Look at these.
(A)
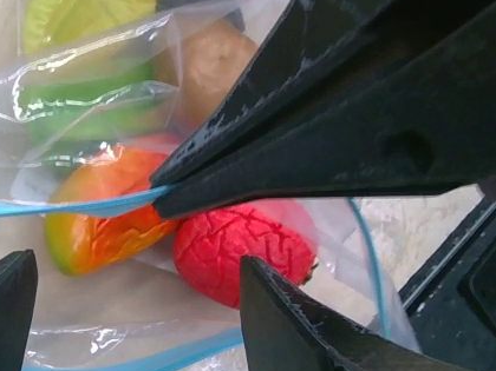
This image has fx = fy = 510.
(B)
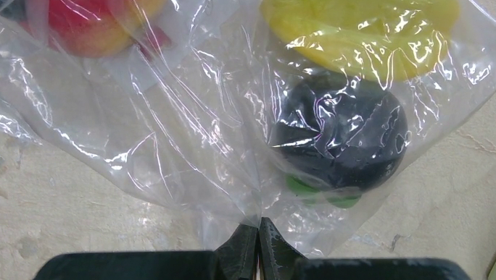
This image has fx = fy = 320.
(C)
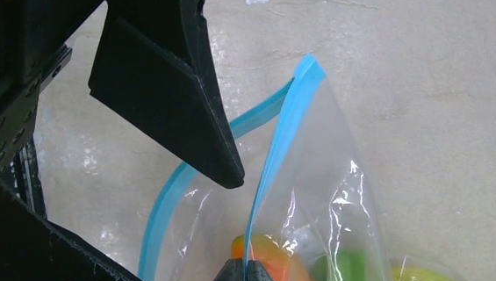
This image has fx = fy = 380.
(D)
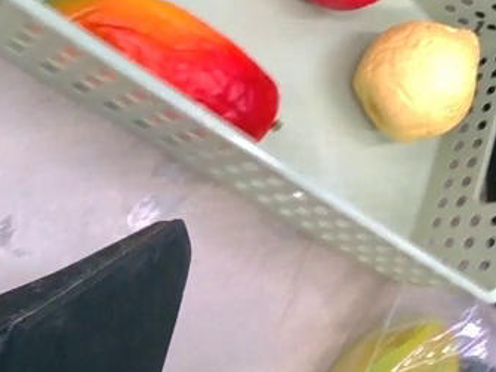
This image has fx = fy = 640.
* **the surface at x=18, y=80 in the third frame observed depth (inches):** 4
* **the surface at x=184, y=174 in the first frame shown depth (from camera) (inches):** 5
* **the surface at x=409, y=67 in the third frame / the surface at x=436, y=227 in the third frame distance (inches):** 5
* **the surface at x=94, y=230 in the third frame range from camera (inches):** 10
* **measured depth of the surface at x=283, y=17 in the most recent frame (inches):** 15
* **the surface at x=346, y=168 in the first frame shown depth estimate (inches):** 4
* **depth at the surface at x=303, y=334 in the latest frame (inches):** 15
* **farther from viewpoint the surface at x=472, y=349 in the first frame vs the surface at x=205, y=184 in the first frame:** surface at x=472, y=349 in the first frame
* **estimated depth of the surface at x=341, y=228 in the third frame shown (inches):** 11
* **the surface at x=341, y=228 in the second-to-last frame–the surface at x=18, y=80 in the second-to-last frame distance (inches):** 9
